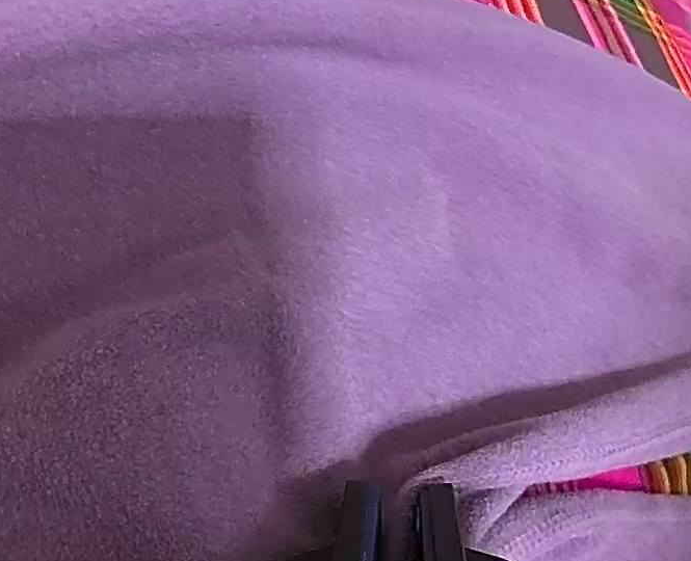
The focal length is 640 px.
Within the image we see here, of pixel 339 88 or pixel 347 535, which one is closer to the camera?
pixel 347 535

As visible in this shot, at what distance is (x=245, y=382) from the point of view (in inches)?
4.99

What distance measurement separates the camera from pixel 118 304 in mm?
126

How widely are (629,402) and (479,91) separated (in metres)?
0.112

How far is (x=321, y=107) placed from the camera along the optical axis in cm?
17.3

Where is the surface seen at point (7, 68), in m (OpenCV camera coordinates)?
(-0.079, -0.050, 0.129)

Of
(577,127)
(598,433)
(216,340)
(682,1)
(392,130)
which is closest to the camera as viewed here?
(216,340)

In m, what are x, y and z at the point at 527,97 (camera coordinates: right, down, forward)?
(0.064, -0.067, 0.217)

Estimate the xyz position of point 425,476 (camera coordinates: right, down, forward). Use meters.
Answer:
(0.017, 0.041, 0.130)

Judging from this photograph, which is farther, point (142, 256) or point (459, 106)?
point (459, 106)

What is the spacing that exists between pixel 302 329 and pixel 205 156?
0.050 m

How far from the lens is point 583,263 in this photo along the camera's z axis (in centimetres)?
19.8

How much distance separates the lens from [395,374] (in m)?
0.148

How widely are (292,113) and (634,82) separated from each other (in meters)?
0.171

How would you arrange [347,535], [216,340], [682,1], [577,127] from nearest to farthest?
1. [347,535]
2. [216,340]
3. [577,127]
4. [682,1]

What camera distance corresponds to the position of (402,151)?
18.1 cm

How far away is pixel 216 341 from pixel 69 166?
0.174ft

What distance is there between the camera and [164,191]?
143 mm

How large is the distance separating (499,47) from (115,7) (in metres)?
0.133

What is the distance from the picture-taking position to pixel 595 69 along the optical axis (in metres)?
0.241

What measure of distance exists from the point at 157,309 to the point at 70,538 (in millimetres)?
48

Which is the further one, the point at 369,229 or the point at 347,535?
the point at 369,229

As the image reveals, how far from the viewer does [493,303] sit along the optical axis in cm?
17.5
